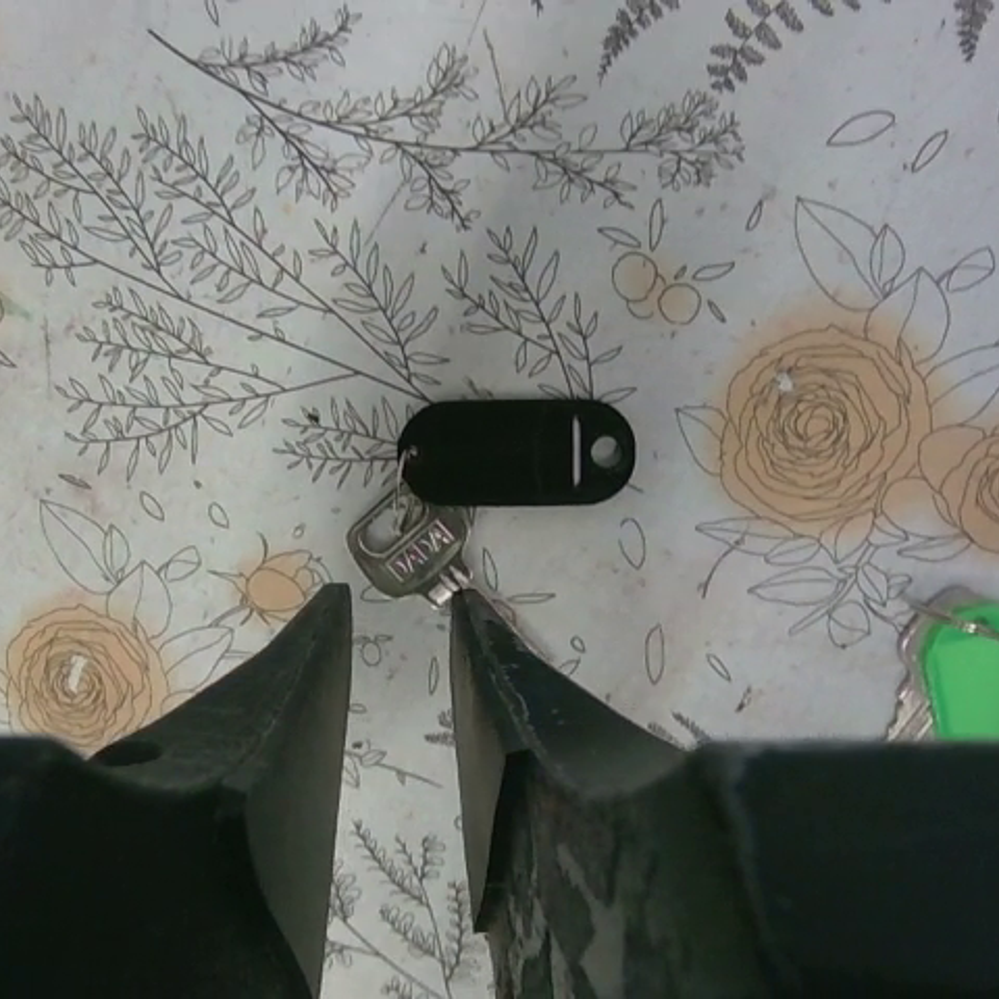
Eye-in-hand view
Side offset from my fingertips to the green key near (975, 656)? Reply in plain English.
The left/right gap between the gripper fingers and the green key near (975, 656) measures 11.4 cm to the right.
The gripper must shift which way to line up with the small black tag near (475, 452), left or right? Reply in plain English.
The small black tag near (475, 452) lies to the gripper's right.
How far should I advance the hand so its fingertips are level with the small black tag near (475, 452)? Reply in plain English.
Projected onto the approach axis, the distance from the fingertips to the small black tag near (475, 452) comes to 3.5 cm.
